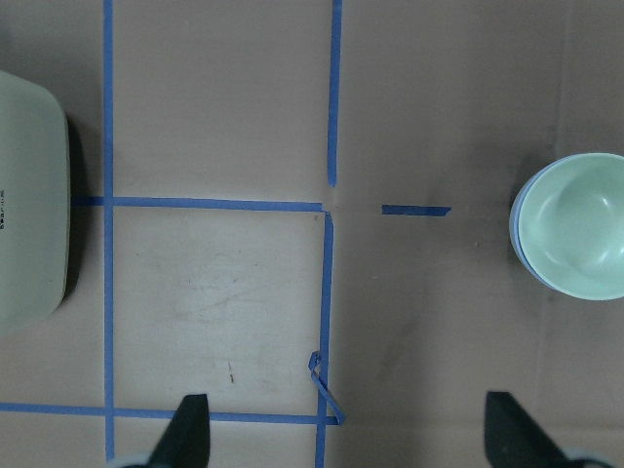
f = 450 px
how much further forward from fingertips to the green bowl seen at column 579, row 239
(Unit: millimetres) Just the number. 318
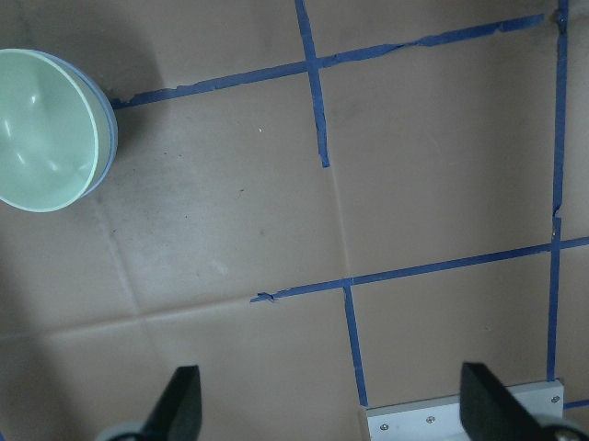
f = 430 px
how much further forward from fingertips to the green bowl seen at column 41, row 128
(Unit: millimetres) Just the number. 267
